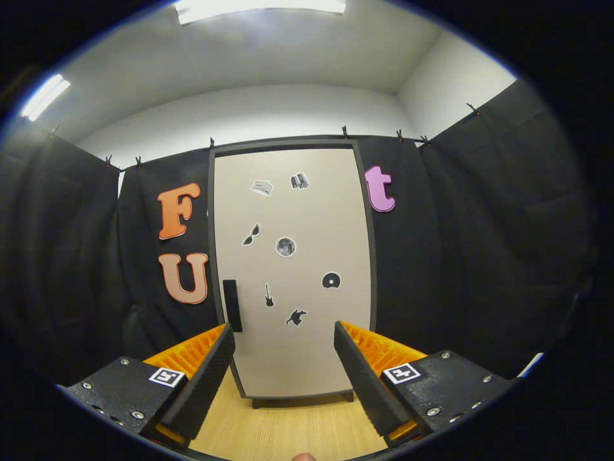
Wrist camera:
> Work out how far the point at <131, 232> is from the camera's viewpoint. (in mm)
929 millimeters.
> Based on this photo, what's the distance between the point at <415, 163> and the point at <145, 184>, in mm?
1684 millimeters.
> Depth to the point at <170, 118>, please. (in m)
1.304 meters.
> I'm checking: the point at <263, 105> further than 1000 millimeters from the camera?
Yes.
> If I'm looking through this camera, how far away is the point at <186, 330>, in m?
0.926 meters.
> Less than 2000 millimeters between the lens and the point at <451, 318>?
Yes.
